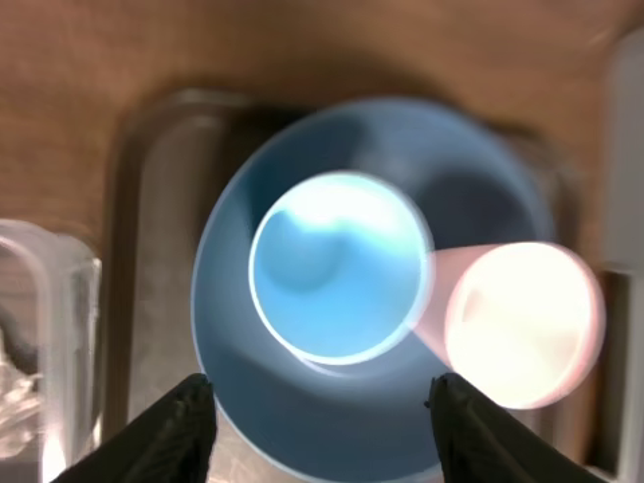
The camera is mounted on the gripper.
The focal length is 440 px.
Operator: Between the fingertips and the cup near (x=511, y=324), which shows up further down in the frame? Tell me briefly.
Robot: The fingertips are further down in the frame.
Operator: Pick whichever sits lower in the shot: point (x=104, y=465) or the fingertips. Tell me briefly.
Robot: In the shot, point (x=104, y=465) appears lower than the fingertips.
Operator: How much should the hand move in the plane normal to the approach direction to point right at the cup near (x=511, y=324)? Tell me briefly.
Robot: You'd move 8.6 centimetres to the right and 4.6 centimetres down.
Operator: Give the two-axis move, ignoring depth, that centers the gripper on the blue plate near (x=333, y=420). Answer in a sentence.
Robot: The alignment correction needed for the blue plate in the tool frame is 0.9 centimetres to the right and 13.6 centimetres down.
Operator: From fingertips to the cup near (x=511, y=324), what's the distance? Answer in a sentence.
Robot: Right now, the cup near (x=511, y=324) is 13.1 centimetres from the gripper tips.
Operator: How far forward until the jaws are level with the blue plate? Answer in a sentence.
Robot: Along where the gripper points, the separation between its tips and the blue plate is 11.5 centimetres.
